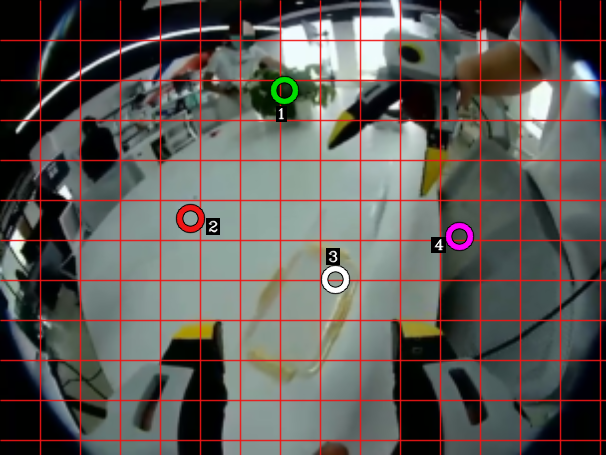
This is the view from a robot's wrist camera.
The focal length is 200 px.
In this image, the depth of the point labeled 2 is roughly 0.423 meters.
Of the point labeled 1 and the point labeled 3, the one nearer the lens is the point labeled 3.
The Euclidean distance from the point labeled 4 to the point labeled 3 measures 0.243 meters.
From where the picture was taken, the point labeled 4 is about 0.288 meters away.
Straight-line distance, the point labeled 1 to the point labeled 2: 0.575 meters.
